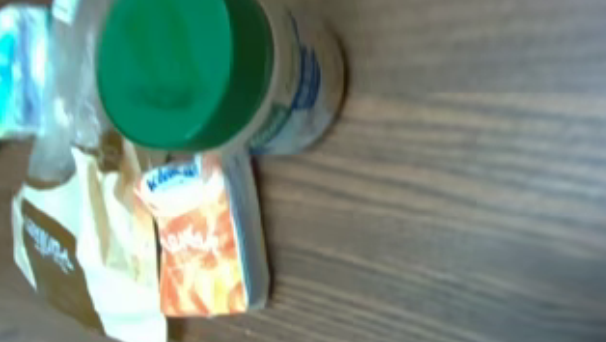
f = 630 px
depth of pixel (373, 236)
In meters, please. 0.267 meters
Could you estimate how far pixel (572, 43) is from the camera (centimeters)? 23.1 centimeters
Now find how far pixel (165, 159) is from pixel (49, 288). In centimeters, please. 12.1 centimeters
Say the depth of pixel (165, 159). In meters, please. 0.290 meters
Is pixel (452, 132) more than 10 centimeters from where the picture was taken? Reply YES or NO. YES
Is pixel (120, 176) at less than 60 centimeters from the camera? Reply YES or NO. YES
